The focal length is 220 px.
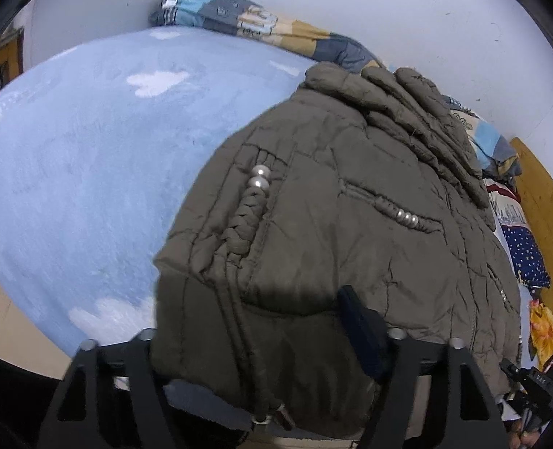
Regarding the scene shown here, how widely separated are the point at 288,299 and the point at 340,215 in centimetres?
6.3

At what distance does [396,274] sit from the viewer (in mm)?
130

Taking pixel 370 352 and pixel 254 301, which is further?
pixel 254 301

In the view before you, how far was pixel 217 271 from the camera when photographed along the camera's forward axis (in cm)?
8.8

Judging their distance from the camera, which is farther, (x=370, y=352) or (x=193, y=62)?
(x=193, y=62)

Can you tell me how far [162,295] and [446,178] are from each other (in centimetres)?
39.7

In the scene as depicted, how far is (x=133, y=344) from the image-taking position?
5.9 centimetres

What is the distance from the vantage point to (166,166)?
0.483ft

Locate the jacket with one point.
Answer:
[346,223]

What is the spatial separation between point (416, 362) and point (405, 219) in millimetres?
133

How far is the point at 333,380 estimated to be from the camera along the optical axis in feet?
0.273

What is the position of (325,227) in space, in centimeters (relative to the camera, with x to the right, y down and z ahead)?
(2.7, 0.2, 12.1)

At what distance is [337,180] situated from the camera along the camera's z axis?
14.8 centimetres

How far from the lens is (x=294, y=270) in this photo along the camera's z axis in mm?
101

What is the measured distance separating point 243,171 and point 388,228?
108 millimetres

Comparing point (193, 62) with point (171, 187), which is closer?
point (171, 187)

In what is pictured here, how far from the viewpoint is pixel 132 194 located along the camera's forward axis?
126mm

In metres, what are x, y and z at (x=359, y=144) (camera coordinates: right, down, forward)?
(0.079, -0.077, 0.193)
